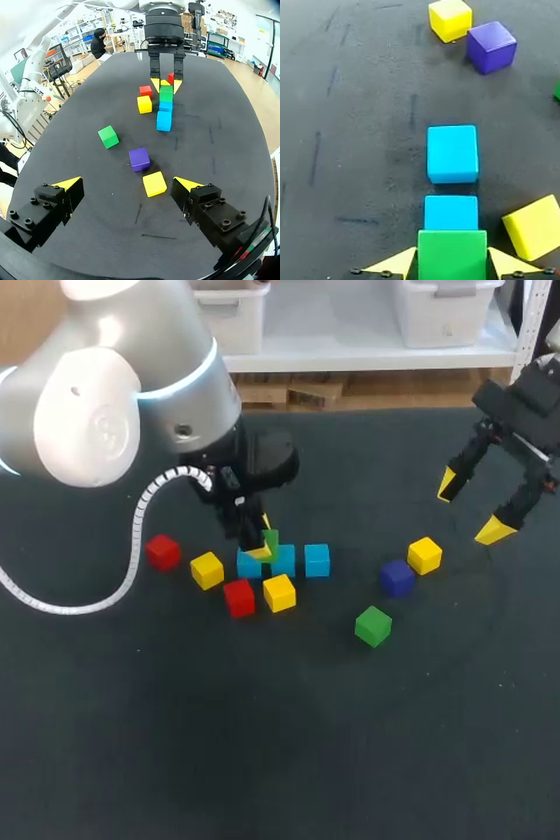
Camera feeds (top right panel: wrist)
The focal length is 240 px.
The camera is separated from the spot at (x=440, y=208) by 0.130 m.
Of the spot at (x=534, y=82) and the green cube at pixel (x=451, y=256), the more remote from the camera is the spot at (x=534, y=82).
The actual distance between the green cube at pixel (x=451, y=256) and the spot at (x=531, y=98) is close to 0.145 m.
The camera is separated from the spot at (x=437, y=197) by 0.133 m.
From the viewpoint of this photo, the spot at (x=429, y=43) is 0.217 m away.
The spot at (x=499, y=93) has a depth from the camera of 0.185 m.
